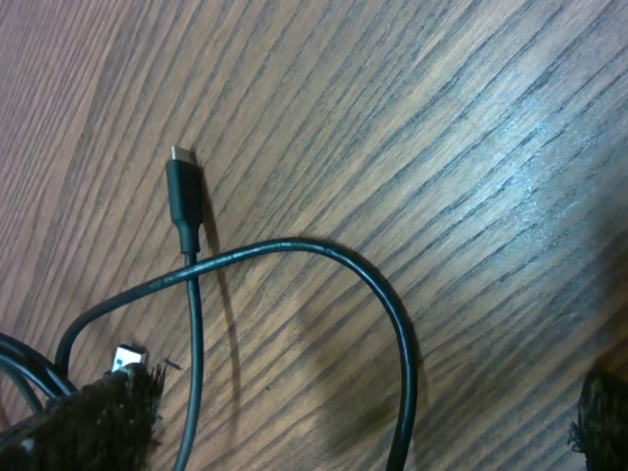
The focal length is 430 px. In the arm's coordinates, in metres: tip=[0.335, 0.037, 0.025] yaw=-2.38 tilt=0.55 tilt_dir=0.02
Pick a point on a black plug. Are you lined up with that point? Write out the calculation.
Black plug: pixel (183, 170)
Where the gripper would land: (425, 342)
Gap right in the picture ≈ -0.095 m
Gap up in the picture ≈ 0.053 m
Picture right, in the arm's axes = (cos(yaw), sin(yaw)) = (cos(-2.38), sin(-2.38)) = (-0.724, -0.690)
Picture up, in the arm's axes = (-sin(yaw), cos(yaw)) = (0.690, -0.724)
Move = gap right · picture right + gap up · picture up = -0.095 · (-0.724, -0.690) + 0.053 · (0.690, -0.724) = (0.105, 0.027) m
New position = tip + move = (0.335, 0.037) + (0.105, 0.027) = (0.440, 0.064) m
Distance to move = √(0.105² + 0.027²) = 0.108 m
Lined up (within 0.02 m)? 0.108 ≥ 0.02, so no
